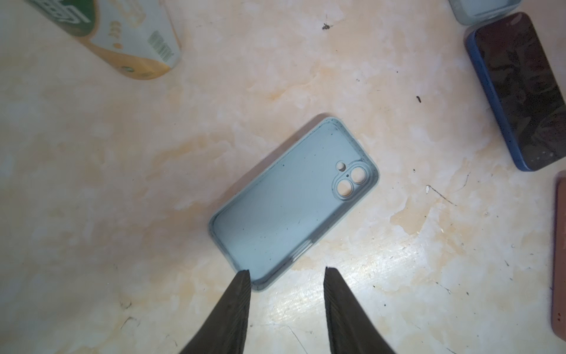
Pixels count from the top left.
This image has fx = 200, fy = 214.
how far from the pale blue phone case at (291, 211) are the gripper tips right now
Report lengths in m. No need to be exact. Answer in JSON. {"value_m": 0.08}
